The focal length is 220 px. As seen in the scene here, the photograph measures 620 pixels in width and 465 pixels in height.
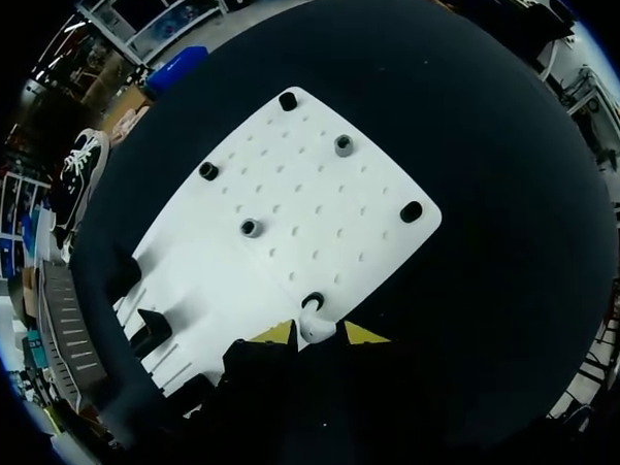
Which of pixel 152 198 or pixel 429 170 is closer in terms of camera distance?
pixel 429 170

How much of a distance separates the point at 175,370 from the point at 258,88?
27.4cm

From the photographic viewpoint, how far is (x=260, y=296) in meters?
0.14

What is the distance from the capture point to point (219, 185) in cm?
15.2

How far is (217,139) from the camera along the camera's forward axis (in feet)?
0.55

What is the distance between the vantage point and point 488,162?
0.415ft

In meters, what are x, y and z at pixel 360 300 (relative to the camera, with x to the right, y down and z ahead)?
(0.031, 0.042, 0.126)

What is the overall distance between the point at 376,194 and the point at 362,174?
1.6 cm

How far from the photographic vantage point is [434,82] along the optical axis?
142 mm

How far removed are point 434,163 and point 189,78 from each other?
0.29m

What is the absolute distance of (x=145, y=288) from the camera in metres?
0.16

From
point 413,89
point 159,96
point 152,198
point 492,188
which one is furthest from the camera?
point 159,96

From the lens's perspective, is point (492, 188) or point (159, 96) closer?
point (492, 188)

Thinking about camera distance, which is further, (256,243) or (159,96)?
(159,96)

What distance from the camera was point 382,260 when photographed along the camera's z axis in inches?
4.98

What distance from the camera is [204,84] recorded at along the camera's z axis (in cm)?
18.7

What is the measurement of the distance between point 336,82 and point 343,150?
8.2 cm

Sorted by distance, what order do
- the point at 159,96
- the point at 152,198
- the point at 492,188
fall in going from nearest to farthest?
1. the point at 492,188
2. the point at 152,198
3. the point at 159,96

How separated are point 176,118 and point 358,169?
0.679 feet

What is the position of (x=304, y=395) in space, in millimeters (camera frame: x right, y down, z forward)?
(-5, 120, 128)

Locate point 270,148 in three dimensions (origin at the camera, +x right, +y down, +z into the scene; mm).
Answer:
(-29, -61, 148)

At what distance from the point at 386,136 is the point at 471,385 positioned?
21.3cm

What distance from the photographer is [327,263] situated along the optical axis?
132 mm
